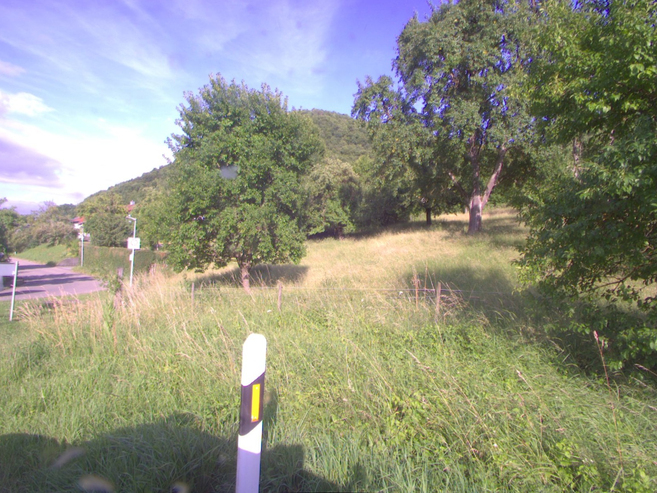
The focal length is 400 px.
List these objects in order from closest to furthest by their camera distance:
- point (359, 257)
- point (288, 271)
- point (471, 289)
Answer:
point (471, 289)
point (288, 271)
point (359, 257)

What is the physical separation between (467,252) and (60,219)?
247ft

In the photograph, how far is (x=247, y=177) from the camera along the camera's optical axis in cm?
1319

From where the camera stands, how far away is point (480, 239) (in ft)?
71.2

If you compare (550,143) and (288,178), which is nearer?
(550,143)

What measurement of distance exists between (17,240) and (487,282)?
3279cm

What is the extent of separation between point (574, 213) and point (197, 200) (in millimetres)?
10432

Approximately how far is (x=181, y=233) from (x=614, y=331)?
11.6m

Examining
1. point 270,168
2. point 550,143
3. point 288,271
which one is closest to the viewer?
point 550,143

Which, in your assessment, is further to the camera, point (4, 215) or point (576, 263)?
point (4, 215)

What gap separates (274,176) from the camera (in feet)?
48.2

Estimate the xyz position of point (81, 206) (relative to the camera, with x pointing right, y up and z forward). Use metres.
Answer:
(-38.22, 5.99, 62.46)

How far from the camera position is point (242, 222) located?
13389mm

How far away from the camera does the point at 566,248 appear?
16.4ft

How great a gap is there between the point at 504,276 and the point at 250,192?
8.45 m

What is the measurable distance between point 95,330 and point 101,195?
65.8 m

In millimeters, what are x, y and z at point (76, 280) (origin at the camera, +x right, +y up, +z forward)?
(-19396, -2534, 30864)

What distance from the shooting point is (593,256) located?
4557 mm

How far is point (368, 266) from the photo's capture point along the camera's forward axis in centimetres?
1998

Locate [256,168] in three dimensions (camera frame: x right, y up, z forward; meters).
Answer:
(-2.63, 2.73, 14.74)

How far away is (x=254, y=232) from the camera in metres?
12.3

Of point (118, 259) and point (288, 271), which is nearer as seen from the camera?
point (288, 271)

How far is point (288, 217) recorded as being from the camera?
570 inches
